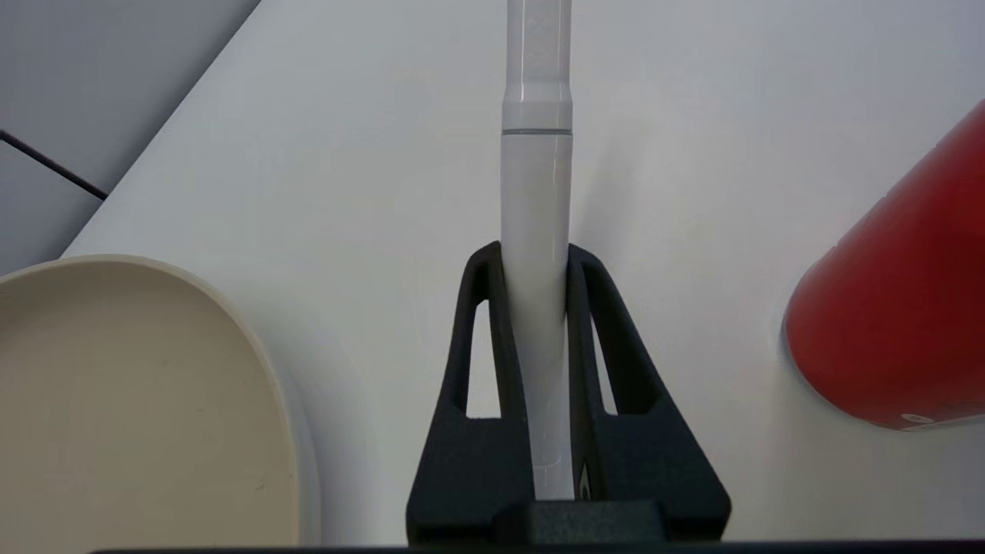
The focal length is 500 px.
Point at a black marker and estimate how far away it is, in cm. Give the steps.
Position in the image: (535, 191)
Endpoints: (502, 249), (567, 249)
Span in the image = 567 - 502 = 65 px
True span ≈ 1.5 cm
Distance = focal length * true span / span in the image = 500 * 1.5 / 65 = 11.5 cm
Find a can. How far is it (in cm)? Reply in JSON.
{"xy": [899, 307], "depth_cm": 10.7}
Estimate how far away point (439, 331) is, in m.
0.192
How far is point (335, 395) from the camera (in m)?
0.190
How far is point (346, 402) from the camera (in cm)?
18.8
